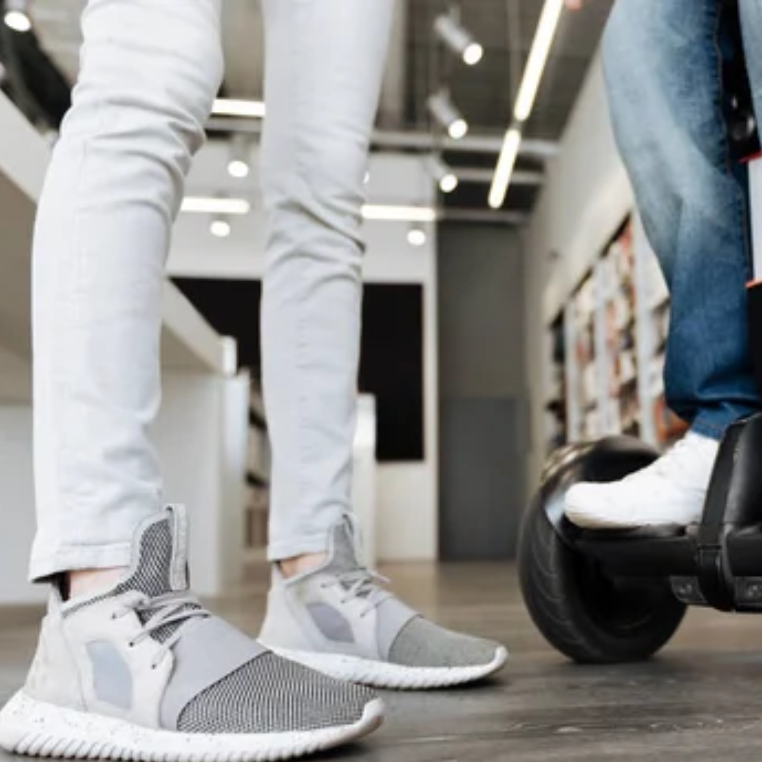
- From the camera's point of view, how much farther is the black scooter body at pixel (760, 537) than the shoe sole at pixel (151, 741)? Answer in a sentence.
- The offset in depth of the black scooter body at pixel (760, 537) relative to the shoe sole at pixel (151, 741) is 247mm.
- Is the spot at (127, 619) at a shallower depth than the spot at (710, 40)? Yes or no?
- Yes.
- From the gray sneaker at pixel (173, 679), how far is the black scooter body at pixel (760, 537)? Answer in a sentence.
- The gray sneaker at pixel (173, 679) and the black scooter body at pixel (760, 537) are 522mm apart.
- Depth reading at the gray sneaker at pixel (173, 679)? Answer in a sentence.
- The depth at the gray sneaker at pixel (173, 679) is 1004mm.
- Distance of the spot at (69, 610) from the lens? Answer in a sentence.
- In camera coordinates, the spot at (69, 610) has a depth of 1026mm.
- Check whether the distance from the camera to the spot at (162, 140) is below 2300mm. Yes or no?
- Yes.
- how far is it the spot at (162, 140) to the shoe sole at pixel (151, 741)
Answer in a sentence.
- The shoe sole at pixel (151, 741) lies at a distance from the spot at (162, 140) of about 460mm.
